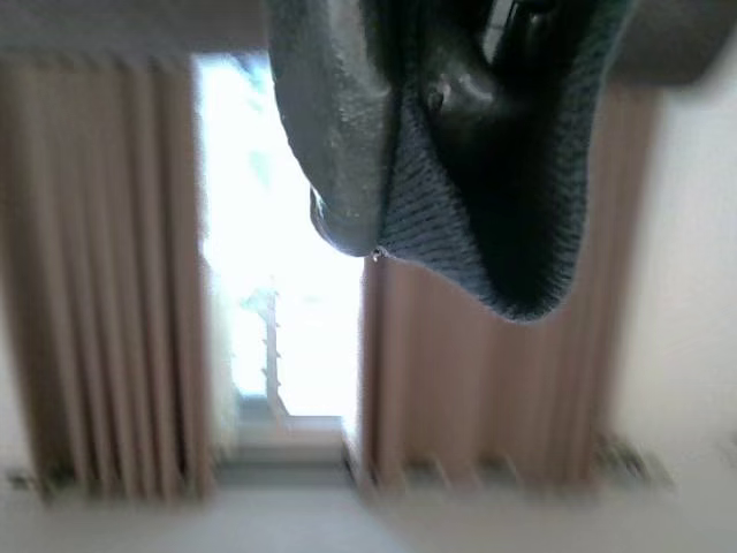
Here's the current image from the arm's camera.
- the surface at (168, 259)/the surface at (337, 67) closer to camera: surface at (337, 67)
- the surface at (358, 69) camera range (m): 0.06
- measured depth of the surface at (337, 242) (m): 0.08
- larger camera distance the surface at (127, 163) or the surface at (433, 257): surface at (127, 163)
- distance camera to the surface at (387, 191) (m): 0.07
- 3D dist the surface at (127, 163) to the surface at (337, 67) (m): 1.18
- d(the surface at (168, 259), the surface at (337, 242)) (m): 1.20
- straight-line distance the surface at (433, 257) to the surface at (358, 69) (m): 0.03
